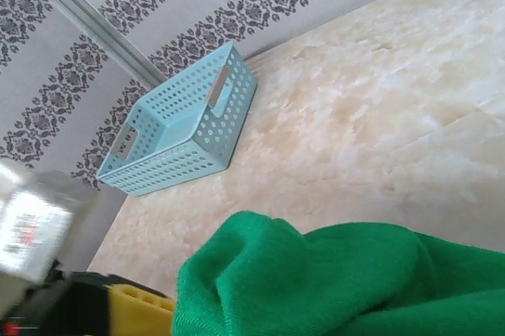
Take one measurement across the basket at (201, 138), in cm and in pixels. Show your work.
Physical size ≈ 32.4 cm
Edges: (104, 182), (256, 87)
Size in the image = √((256 − 104)² + (182 − 87)²) = 179 px
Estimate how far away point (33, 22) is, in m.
0.71
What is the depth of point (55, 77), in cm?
73.3
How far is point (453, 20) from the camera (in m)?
0.39
